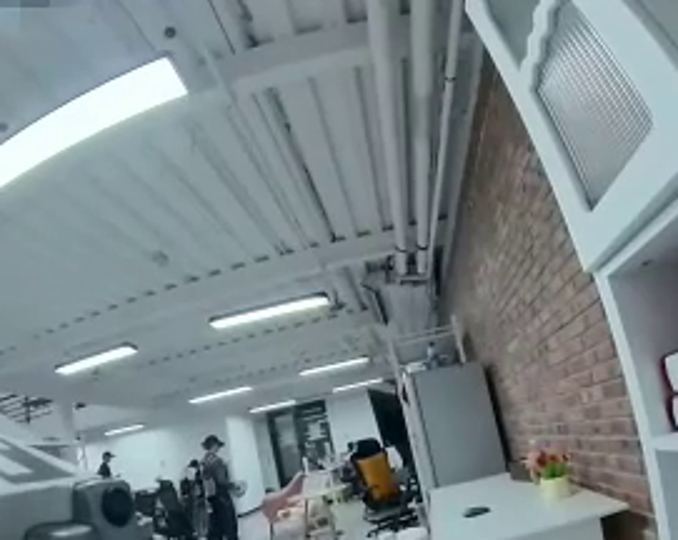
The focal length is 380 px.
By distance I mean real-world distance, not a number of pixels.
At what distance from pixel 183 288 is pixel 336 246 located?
1501 mm

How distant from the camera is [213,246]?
322.6 centimetres

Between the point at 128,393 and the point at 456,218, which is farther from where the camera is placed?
the point at 128,393

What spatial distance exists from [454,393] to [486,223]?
111.3cm

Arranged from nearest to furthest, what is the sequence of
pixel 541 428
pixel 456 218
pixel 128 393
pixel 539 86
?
pixel 539 86 < pixel 541 428 < pixel 456 218 < pixel 128 393

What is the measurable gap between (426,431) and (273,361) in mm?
2327

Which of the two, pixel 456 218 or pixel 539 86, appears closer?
pixel 539 86

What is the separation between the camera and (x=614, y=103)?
36.1 centimetres

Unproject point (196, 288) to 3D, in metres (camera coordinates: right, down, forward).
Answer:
(-1.343, 0.141, 3.603)

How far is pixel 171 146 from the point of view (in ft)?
7.385

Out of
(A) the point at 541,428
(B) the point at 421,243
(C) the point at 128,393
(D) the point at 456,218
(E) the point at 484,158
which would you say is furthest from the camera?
(C) the point at 128,393

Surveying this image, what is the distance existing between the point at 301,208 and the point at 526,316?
1946mm

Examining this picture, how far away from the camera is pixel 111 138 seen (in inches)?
69.21

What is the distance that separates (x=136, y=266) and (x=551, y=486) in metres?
3.412

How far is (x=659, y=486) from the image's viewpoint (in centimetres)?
31.1

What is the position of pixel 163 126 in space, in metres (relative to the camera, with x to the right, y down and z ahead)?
(-0.968, -0.820, 2.111)

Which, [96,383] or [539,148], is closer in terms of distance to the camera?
[539,148]

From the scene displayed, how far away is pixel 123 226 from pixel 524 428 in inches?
118.86

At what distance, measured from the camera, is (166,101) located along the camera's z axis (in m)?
1.543

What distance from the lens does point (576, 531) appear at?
743 mm

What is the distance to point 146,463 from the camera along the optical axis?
3967 mm

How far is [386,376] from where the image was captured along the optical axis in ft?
12.683

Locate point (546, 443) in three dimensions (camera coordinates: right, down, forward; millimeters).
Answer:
(966, 782, 1451)
